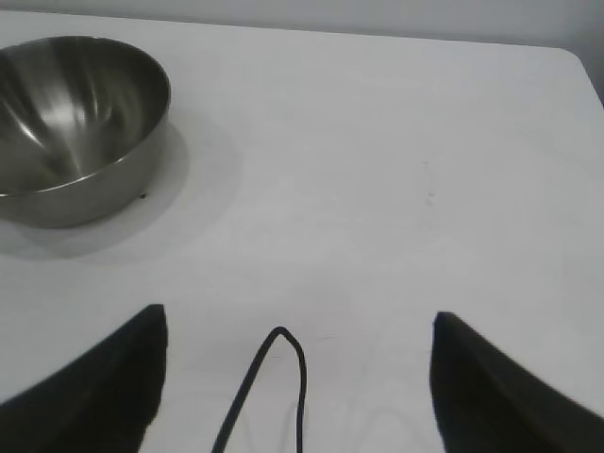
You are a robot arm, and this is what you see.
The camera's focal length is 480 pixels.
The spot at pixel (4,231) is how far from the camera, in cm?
43.2
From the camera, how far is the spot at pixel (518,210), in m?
0.454
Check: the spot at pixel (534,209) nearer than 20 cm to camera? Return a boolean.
false
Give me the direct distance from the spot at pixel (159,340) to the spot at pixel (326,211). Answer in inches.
13.5
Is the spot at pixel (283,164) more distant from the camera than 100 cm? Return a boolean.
false
